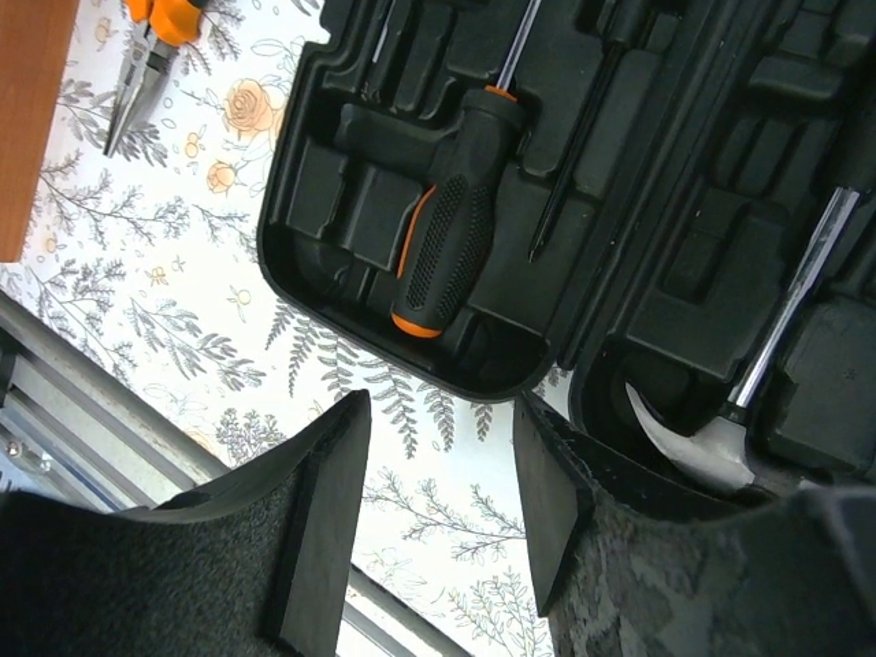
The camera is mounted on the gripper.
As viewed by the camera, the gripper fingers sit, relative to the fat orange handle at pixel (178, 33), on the right.
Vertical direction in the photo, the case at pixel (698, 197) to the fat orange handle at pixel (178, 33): up.
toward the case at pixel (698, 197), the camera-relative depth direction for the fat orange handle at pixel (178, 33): closer
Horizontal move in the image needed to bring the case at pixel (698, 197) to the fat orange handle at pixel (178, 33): left.
